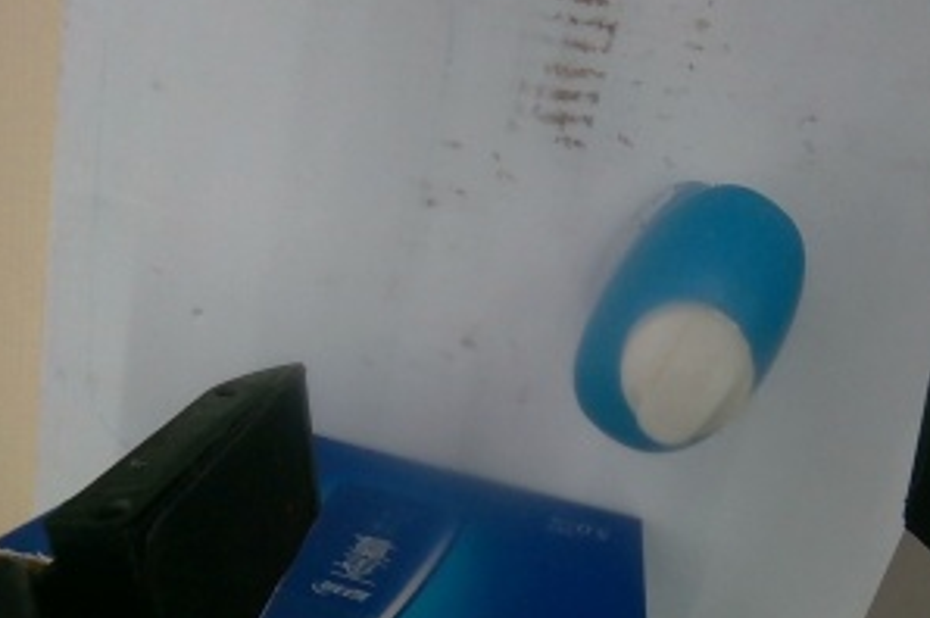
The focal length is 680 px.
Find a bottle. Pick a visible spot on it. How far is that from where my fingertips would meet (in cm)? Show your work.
Where the fingertips would meet: at (598, 395), depth ≈ 11.4 cm
Bottle: at (691, 332), depth ≈ 16.2 cm
Ahead = object depth − fingertip depth = 16.2 − 11.4 = 4.8 cm
Right of the fingertips ≈ 2.6 cm
Down from the fingertips ≈ -1.2 cm
Straight-line distance = √(ahead² + right² + down²) = √(4.8² + 2.6² + (-1.2)²) = 5.6 cm
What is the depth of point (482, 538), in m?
0.320
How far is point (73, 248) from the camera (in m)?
0.379
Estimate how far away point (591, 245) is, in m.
0.348
